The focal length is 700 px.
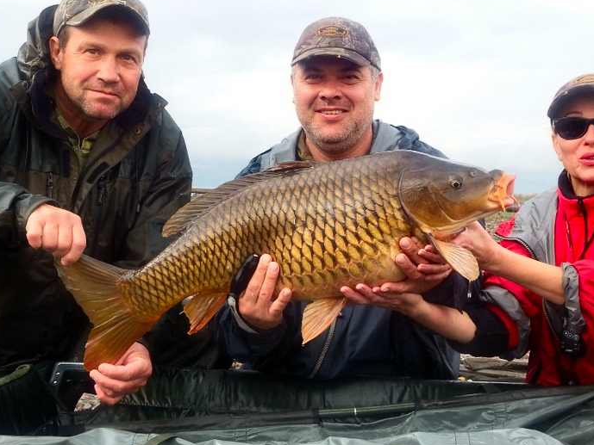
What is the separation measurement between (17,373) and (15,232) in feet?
1.23

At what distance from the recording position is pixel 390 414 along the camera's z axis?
182 centimetres

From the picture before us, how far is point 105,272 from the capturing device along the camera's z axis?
1669 millimetres

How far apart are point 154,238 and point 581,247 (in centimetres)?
119

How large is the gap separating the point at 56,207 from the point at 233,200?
0.41 m

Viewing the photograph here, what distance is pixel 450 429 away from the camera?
175cm

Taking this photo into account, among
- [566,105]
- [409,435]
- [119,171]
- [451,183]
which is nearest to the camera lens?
[409,435]

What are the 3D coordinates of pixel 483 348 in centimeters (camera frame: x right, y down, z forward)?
(47, 31, 176)

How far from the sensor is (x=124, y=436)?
3.99 feet

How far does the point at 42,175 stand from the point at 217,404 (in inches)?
31.8

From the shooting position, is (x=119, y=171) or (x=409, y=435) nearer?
(x=409, y=435)

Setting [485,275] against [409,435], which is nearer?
[409,435]

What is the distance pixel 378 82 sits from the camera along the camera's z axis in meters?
2.18

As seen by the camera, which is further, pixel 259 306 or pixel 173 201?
pixel 173 201

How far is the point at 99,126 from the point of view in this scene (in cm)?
208

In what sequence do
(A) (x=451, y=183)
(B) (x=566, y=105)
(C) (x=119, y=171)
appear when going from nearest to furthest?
(A) (x=451, y=183) → (B) (x=566, y=105) → (C) (x=119, y=171)

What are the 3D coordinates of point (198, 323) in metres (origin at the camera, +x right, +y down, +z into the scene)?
(-0.24, 0.25, 1.72)

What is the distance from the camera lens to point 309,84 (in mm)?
2042

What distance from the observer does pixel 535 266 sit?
1576mm

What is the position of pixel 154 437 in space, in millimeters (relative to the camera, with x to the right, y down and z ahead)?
(-239, 362, 1196)

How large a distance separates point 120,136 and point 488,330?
1163 millimetres

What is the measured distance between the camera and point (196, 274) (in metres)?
1.62

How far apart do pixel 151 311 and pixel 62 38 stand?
33.0 inches
